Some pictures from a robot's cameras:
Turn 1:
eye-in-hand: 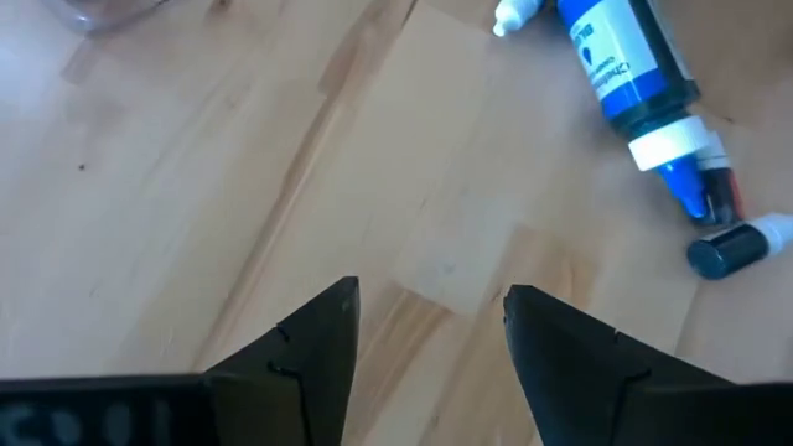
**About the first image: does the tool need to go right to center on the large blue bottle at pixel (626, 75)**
Yes

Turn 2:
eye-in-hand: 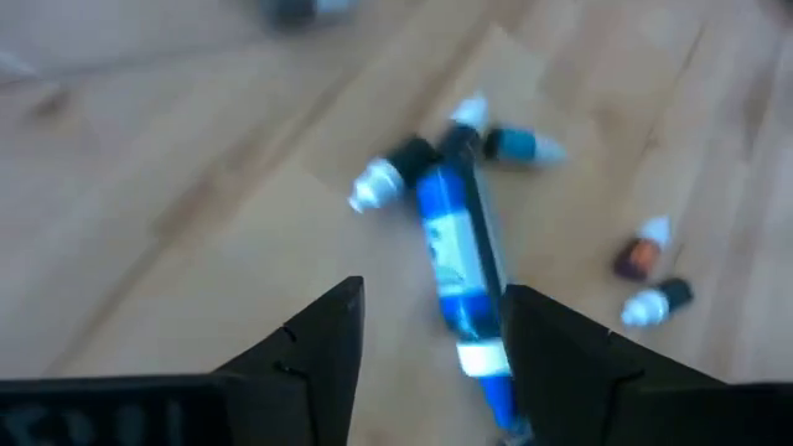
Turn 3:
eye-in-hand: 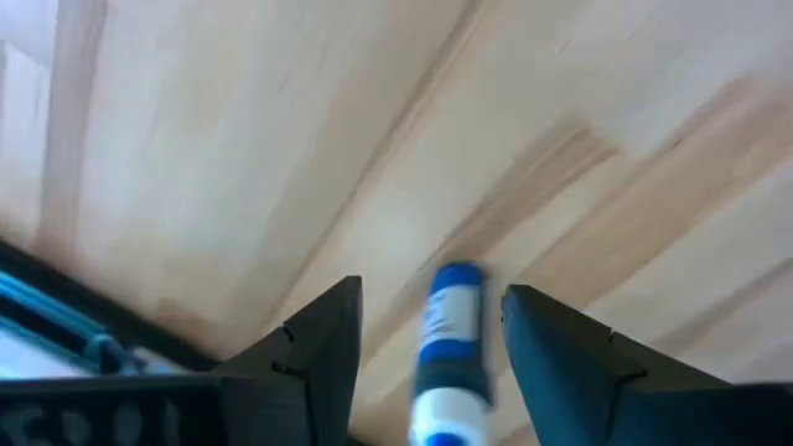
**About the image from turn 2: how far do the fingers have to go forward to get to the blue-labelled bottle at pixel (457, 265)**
0.064 m

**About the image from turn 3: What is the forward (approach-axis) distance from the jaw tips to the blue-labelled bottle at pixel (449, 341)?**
0.052 m

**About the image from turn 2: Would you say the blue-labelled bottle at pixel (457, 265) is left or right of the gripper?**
Right

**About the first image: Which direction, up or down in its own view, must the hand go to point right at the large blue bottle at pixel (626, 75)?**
Up

